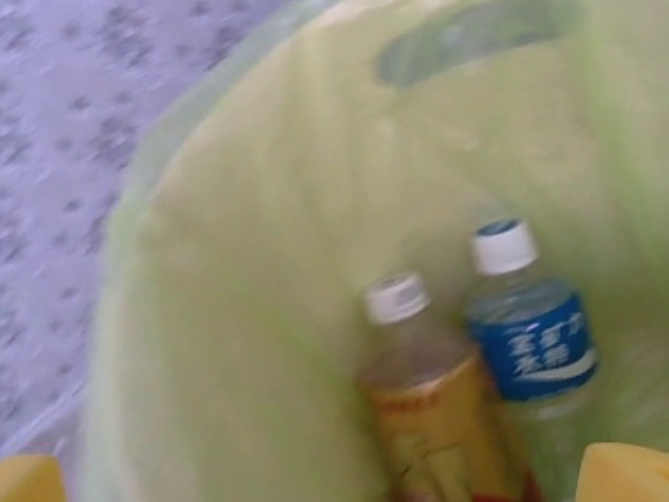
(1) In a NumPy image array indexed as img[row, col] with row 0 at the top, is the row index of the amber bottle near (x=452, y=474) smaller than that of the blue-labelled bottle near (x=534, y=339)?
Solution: no
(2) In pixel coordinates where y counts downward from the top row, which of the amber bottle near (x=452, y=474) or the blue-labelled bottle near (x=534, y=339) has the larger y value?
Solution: the amber bottle
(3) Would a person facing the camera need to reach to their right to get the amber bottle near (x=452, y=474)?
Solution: no
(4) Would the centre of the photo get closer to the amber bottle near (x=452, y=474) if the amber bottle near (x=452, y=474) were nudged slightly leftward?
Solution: yes
